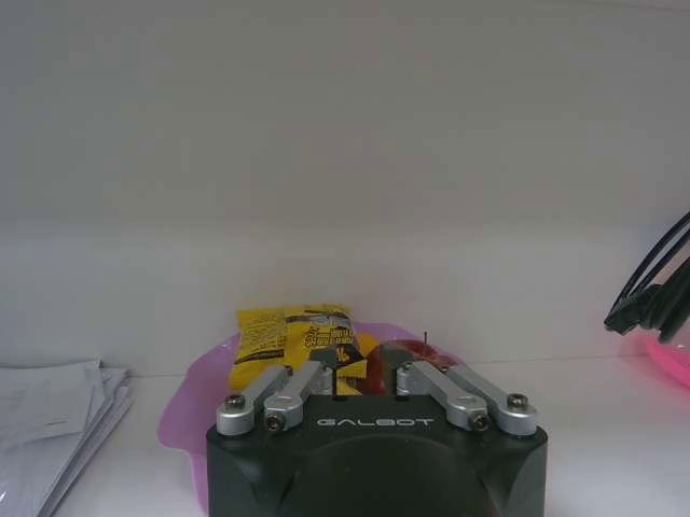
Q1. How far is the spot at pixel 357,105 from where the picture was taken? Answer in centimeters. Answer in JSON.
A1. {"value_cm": 38.6}

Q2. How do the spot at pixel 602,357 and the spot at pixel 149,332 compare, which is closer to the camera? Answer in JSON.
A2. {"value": "spot at pixel 149,332"}

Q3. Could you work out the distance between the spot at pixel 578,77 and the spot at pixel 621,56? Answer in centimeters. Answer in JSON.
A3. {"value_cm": 4.5}

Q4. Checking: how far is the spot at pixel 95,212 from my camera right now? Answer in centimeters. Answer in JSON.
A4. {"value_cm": 38.9}

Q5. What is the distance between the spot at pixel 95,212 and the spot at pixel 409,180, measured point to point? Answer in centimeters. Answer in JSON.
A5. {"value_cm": 29.8}

